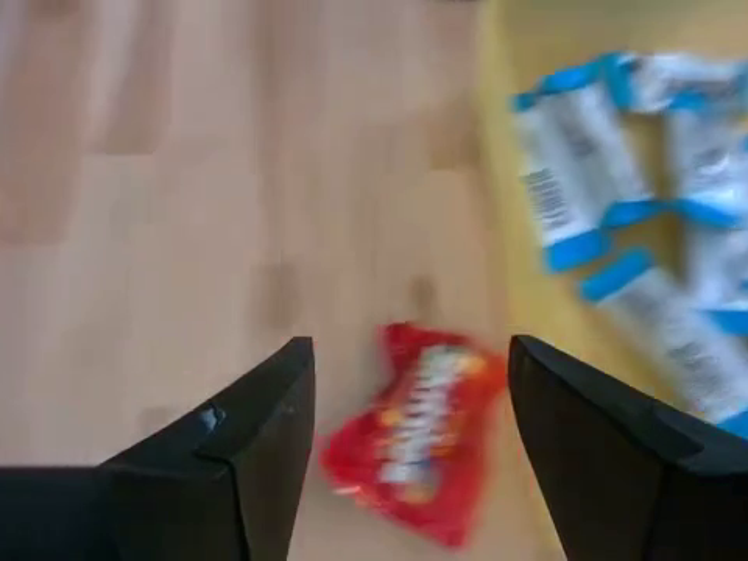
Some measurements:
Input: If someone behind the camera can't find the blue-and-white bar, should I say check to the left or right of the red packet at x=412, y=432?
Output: right
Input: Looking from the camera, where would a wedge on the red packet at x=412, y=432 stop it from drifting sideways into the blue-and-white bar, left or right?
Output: right
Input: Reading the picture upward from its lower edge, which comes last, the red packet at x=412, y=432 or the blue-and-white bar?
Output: the blue-and-white bar
